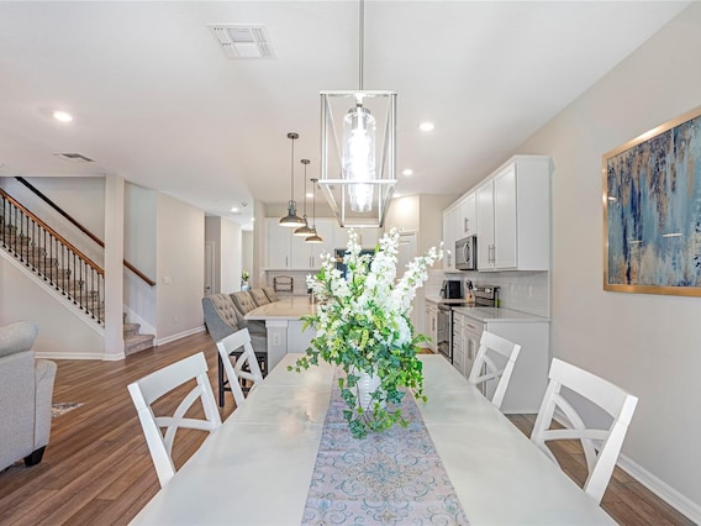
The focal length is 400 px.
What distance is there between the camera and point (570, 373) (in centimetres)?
138

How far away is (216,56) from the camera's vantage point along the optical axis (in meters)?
2.46

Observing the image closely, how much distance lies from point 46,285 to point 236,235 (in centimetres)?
570

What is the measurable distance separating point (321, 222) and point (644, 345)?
615cm

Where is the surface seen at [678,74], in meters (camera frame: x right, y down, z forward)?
(1.73, -0.99, 2.08)

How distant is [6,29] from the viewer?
2205mm

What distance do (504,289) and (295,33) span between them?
363 cm

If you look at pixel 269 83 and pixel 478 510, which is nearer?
pixel 478 510

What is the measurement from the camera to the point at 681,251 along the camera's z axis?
2001mm

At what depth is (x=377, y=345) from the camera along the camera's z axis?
4.16 feet

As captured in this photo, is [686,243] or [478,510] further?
[686,243]

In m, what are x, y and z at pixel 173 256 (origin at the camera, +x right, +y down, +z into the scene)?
(-3.24, -0.12, 7.32)

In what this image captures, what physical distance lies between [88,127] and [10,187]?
397 cm

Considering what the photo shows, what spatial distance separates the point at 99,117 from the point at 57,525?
3.03 metres

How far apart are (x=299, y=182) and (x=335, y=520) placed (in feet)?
17.8

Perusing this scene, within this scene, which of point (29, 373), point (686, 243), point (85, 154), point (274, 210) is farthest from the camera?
point (274, 210)

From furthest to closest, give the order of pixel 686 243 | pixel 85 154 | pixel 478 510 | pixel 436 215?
pixel 436 215, pixel 85 154, pixel 686 243, pixel 478 510

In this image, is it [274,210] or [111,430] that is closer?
[111,430]

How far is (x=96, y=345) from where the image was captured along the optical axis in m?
5.80

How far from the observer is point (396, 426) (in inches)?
53.2

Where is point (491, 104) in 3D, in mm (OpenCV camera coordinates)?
(1123, -1261, 3147)

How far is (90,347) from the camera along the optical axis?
5801 mm

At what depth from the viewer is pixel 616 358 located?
2561mm
